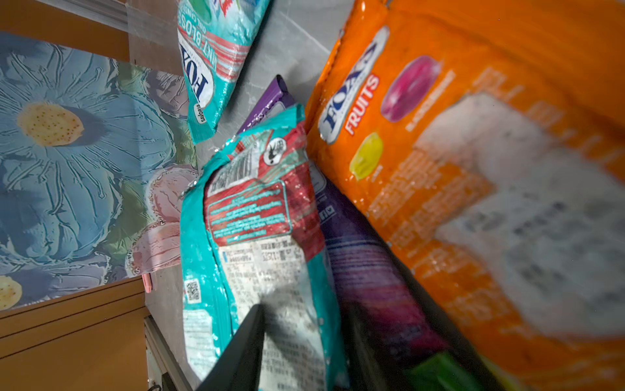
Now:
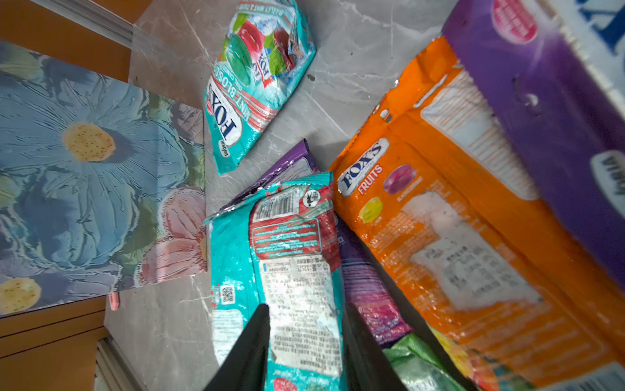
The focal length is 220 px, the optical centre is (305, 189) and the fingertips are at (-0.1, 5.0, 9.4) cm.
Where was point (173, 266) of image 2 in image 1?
[168, 253]
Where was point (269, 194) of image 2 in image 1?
[231, 156]
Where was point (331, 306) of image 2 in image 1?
[310, 312]
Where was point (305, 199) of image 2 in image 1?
[266, 154]
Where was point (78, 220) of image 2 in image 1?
[50, 211]
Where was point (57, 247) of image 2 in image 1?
[30, 241]
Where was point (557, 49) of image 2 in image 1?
out of view
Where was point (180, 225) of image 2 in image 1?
[172, 209]
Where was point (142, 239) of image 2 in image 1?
[129, 226]
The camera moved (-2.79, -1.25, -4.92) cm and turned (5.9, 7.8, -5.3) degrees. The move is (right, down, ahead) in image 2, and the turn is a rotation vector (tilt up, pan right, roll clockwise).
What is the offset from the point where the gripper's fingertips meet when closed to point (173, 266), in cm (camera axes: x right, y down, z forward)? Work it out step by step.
Match in image 1: (168, 253)
Lens distortion: small
With the camera's turn undone = (168, 253) rotated by (-5.9, -7.8, 5.3) degrees = (109, 270)
Disparity in x = 109 − 173 = -64 px
Pixels from centre = 109 − 305 = -196 px
Depth = (focal length × move right − pixels from centre × move ahead) / disparity = (220 × (-2.79) − (-196) × (-4.92)) / (-64) = (-613.8 − 964.32) / (-64) = -1578.12 / (-64) = 24.7 cm
Right of the camera ≈ -14.8 cm
Down from the camera ≈ 8.1 cm
Offset = (right, down, depth) − fingertips = (-14.8, 8.1, 24.7) − (-0.1, 5.0, 9.4) = (-14.7, 3.1, 15.3) cm
Between the fingers? no
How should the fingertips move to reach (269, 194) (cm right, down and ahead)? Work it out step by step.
Match in image 1: (231, 156)
Lens distortion: small
With the camera's turn undone = (231, 156) rotated by (-5.9, -7.8, 5.3) degrees = (200, 169)
Disparity in x = 200 − 269 = -69 px
Pixels from centre = 200 − 305 = -105 px
Depth = (focal length × move right − pixels from centre × move ahead) / disparity = (220 × (-2.79) − (-105) × (-4.92)) / (-69) = (-613.8 − 516.6) / (-69) = -1130.4 / (-69) = 16.4 cm
Right of the camera = (x − centre x) × depth / focal length = (269 − 305) × 16.4 / 220 = -2.7 cm
Down from the camera = (y − centre y) × depth / focal length = (194 − 189) × 16.4 / 220 = 0.4 cm
Offset = (right, down, depth) − fingertips = (-2.7, 0.4, 16.4) − (-0.1, 5.0, 9.4) = (-2.6, -4.6, 7.0) cm
Between the fingers? no
